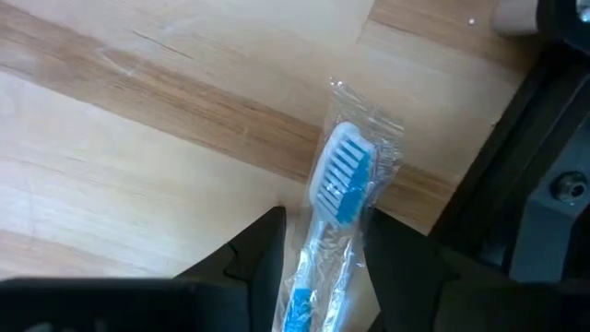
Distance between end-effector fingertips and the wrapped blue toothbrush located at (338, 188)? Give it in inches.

0.8 inches

